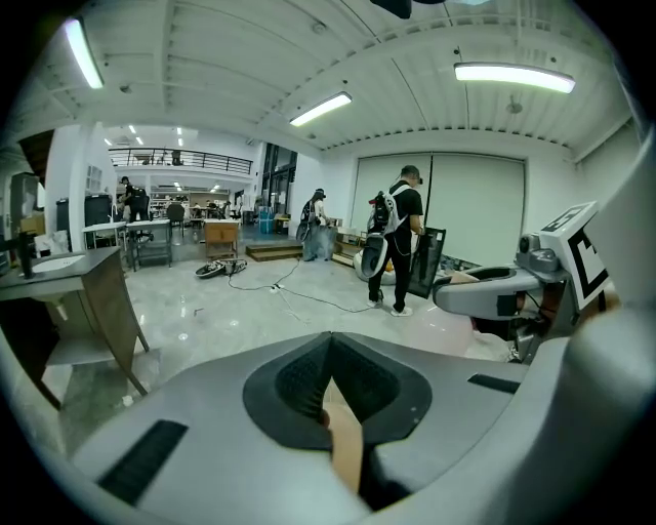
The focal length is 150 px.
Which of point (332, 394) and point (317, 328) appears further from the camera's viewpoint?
point (317, 328)

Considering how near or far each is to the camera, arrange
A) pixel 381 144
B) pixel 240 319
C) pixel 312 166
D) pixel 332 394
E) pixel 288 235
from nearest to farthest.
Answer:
pixel 332 394 < pixel 240 319 < pixel 381 144 < pixel 312 166 < pixel 288 235

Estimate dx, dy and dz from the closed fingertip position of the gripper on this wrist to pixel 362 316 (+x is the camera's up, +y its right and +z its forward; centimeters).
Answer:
(-58.3, 35.9, 152.4)

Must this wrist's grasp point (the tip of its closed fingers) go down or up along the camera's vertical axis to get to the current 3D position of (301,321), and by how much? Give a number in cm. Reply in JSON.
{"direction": "down", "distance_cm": 55.0}

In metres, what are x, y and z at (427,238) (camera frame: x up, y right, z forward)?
(0.308, 1.466, 2.061)

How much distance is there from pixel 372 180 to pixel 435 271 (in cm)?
251.7

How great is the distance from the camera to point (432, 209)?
2663 mm

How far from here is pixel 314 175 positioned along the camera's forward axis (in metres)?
4.341

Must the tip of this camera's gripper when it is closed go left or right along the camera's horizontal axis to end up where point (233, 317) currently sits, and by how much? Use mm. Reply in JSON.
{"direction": "left", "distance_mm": 926}

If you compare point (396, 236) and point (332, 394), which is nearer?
point (332, 394)

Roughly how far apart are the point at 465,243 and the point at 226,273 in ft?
13.728

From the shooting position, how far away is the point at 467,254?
2.312 m

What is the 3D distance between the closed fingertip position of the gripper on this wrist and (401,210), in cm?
154.3

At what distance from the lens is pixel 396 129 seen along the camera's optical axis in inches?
95.92

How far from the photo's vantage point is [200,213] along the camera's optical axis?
163.15 inches

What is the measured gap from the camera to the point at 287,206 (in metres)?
5.972

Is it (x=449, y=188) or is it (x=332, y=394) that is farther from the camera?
(x=449, y=188)

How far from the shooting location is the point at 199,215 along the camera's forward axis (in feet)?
13.561

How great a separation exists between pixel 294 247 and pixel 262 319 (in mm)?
2644

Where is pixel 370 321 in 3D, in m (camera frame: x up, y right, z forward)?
(-0.670, 0.442, 1.559)

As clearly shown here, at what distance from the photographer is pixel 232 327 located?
1.152 meters

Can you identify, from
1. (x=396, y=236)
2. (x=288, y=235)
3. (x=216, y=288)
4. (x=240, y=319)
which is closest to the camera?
(x=240, y=319)

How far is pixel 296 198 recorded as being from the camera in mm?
5005

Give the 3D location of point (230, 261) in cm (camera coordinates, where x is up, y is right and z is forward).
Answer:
(-4.8, -163.5, 229.5)

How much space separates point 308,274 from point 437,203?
2.831m

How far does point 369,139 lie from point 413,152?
1.046 metres

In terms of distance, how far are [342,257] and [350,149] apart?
2722 mm
